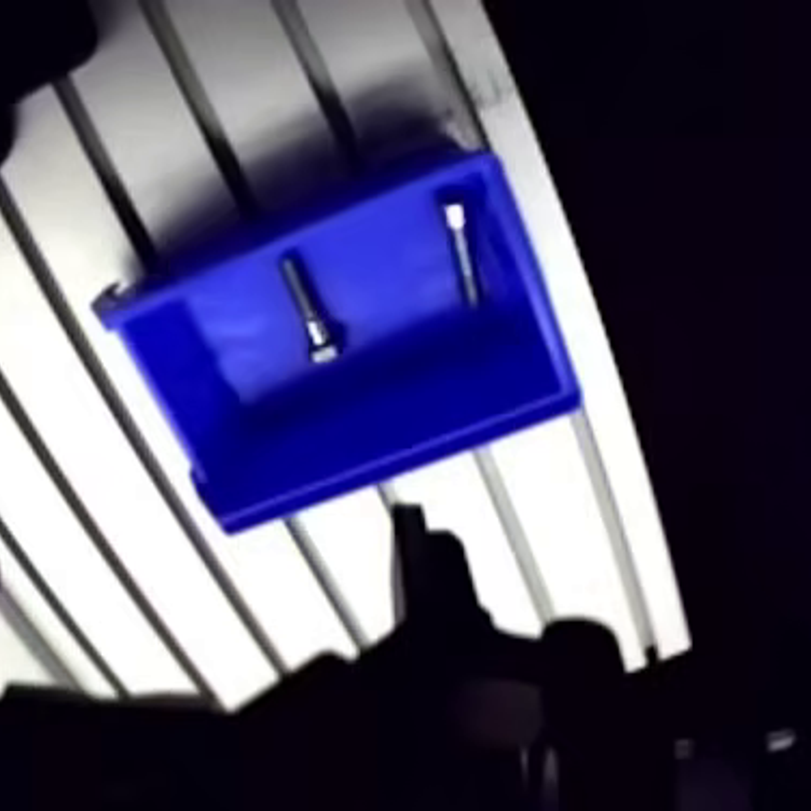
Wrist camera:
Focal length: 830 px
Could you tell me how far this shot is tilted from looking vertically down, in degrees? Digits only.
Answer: 25
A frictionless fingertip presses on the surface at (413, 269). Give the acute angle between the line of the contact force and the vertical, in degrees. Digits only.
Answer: 2
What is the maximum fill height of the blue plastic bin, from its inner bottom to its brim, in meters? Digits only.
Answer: 0.07
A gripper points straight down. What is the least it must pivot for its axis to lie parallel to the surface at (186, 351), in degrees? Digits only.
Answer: 28
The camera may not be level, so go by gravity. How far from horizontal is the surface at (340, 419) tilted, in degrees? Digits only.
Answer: 85
